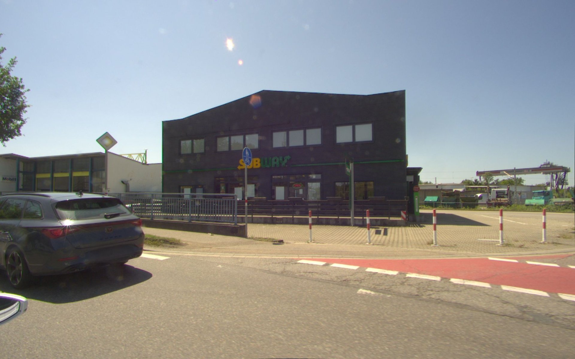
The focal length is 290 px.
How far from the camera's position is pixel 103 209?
4896mm

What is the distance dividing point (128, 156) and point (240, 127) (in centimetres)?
2308

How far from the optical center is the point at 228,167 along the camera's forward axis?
69.1ft

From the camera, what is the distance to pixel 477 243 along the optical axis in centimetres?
914

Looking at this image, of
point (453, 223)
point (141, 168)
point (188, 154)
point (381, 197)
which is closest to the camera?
point (453, 223)

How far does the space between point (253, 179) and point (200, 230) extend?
1433 centimetres

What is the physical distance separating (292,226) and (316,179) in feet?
27.9

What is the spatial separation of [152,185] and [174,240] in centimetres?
3225

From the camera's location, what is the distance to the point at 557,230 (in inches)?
485

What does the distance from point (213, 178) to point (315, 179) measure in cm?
768

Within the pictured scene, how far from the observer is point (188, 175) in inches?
884

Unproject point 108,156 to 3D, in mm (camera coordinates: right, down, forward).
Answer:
(-19179, -2935, 31435)

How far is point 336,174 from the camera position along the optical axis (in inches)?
723

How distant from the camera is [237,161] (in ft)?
68.6

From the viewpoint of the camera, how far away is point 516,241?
9.41 meters

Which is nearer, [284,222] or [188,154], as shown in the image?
[284,222]

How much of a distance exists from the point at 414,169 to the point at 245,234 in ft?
59.4

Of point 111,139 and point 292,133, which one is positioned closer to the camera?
point 111,139

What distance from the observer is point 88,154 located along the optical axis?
31.8m

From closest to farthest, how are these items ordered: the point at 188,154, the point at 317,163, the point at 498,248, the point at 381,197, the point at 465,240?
the point at 498,248
the point at 465,240
the point at 381,197
the point at 317,163
the point at 188,154

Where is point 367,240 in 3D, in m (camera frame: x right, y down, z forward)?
(2.71, 1.84, 10.09)

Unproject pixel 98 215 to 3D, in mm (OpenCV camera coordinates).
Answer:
(-3149, 481, 4877)

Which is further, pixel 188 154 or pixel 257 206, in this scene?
pixel 188 154
